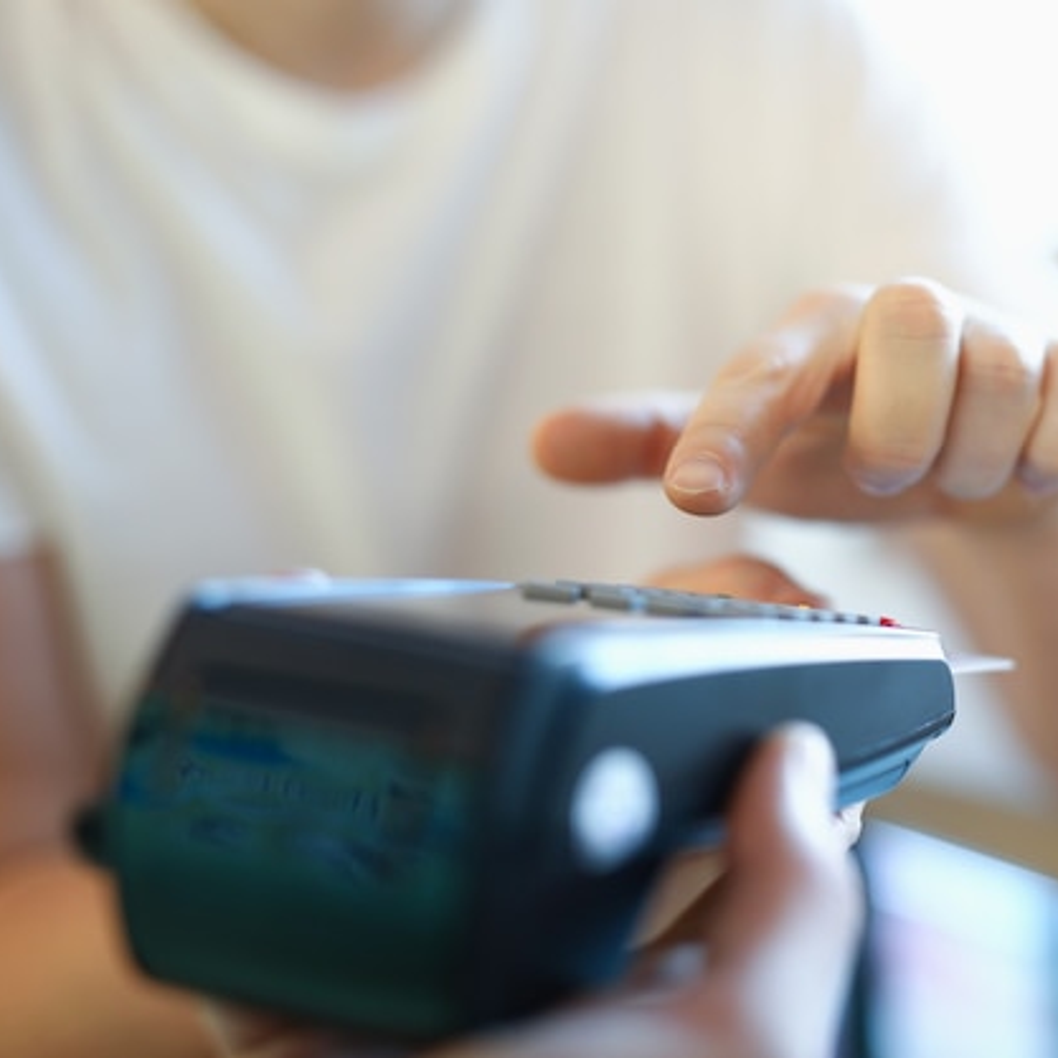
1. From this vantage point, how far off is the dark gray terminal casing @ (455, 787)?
The range from the camera to the dark gray terminal casing @ (455, 787) is 43.8 cm.
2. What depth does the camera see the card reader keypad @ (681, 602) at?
The card reader keypad @ (681, 602) appears at a camera distance of 51.6 cm.
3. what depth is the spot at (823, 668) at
The spot at (823, 668) has a depth from the camera of 49.9 cm.
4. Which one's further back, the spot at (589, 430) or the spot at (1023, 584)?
Comparing the spot at (589, 430) with the spot at (1023, 584), the object at greater depth is the spot at (1023, 584).
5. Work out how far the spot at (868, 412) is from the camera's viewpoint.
Seen from the camera, the spot at (868, 412) lies at a depth of 59.6 cm.
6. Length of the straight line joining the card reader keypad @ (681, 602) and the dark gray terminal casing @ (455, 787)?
The distance separating the card reader keypad @ (681, 602) and the dark gray terminal casing @ (455, 787) is roughly 8.9 cm.
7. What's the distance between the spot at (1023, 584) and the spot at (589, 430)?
The distance of the spot at (1023, 584) from the spot at (589, 430) is about 15.7 cm.
